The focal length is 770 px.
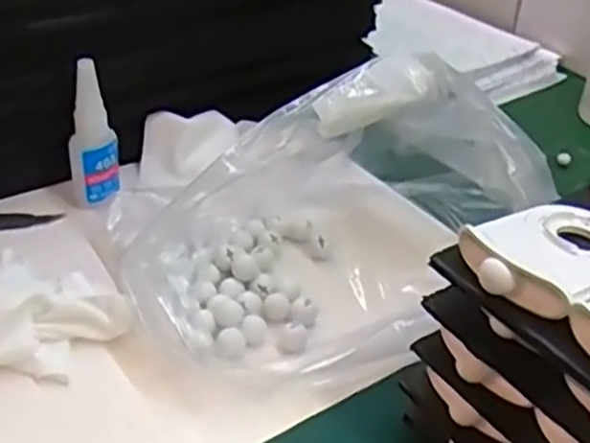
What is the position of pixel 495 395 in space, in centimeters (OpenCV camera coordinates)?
(9.1, 7.9, 35.0)

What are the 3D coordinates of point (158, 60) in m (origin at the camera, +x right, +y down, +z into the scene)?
(-0.099, -0.117, 0.557)

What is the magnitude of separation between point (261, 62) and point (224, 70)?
0.120 ft

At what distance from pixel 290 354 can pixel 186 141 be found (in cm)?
21.4

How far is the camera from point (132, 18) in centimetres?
52.2

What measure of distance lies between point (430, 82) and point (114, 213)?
0.708ft

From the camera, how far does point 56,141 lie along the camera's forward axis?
1.681ft

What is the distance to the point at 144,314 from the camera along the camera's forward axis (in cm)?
42.7

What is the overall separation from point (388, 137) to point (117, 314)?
258mm

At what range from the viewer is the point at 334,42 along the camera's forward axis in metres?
0.662

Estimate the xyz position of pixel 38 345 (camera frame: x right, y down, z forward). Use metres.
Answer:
(-0.141, 0.068, 0.420)

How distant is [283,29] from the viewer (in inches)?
24.11

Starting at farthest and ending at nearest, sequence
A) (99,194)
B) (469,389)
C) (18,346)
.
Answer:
(99,194)
(18,346)
(469,389)

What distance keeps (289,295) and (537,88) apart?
430 mm

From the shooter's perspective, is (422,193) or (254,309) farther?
(422,193)

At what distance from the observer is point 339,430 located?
406 mm

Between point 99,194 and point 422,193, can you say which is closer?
point 99,194

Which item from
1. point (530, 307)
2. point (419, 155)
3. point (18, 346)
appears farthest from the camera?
point (419, 155)

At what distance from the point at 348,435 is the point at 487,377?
8.8 centimetres

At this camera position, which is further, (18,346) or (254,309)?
(254,309)

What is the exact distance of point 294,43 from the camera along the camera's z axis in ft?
2.070

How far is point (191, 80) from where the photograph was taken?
0.588 metres

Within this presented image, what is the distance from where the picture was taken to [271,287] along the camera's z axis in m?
0.475
